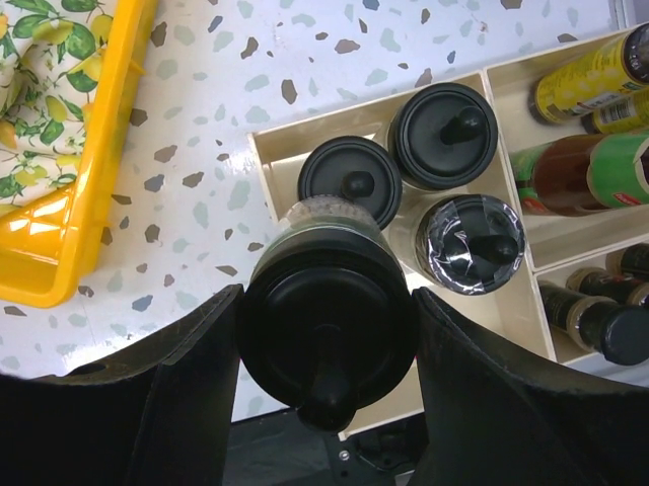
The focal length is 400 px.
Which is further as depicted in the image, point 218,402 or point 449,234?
point 449,234

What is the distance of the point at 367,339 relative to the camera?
0.126 meters

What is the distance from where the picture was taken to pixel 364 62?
0.335 m

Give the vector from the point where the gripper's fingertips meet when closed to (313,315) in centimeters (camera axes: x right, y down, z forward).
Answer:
(-0.4, 0.3, -2.5)

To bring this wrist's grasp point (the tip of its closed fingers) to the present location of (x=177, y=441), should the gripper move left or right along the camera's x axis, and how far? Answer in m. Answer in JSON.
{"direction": "left", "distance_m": 0.031}

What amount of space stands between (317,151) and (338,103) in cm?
13.0

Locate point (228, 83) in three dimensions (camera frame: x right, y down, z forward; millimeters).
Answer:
(-86, -138, 329)

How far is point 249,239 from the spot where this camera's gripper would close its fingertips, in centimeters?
20.6

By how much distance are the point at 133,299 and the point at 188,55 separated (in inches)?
8.25

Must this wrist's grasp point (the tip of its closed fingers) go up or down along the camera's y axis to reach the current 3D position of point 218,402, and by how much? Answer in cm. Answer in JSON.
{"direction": "down", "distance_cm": 2.5}

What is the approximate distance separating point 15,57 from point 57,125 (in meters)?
0.057

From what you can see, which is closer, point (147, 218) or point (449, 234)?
point (449, 234)

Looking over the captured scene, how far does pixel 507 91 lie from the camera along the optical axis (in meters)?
0.338

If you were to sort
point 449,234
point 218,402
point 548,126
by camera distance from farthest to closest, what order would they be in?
point 548,126, point 449,234, point 218,402

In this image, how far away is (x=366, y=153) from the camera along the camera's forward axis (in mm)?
229

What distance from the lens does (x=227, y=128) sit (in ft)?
1.090

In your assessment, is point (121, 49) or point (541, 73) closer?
point (121, 49)

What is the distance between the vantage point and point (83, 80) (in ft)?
0.912

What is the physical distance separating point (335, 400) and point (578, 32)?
15.72 inches

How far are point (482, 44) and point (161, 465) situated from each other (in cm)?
37.9

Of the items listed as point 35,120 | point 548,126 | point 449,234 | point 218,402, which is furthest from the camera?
point 548,126

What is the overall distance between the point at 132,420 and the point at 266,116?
0.998 feet

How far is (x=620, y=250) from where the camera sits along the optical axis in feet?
1.143

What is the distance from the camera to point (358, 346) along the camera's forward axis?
0.414ft

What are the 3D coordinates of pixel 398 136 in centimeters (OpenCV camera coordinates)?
(3.8, -6.5, 23.0)

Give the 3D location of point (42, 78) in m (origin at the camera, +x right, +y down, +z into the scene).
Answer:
(-0.206, -0.121, 0.280)

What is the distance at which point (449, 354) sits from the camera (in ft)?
0.336
